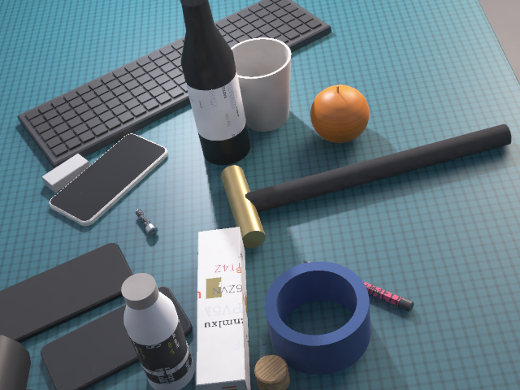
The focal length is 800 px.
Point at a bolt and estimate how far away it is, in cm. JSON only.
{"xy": [146, 223], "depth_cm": 91.2}
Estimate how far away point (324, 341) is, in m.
0.721
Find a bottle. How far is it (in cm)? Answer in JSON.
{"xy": [156, 334], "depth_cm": 69.7}
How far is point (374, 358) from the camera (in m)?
0.757
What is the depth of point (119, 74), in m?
1.115
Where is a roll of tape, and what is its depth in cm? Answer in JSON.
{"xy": [314, 288], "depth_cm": 80.1}
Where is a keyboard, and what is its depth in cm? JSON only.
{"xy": [152, 84], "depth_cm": 108.6}
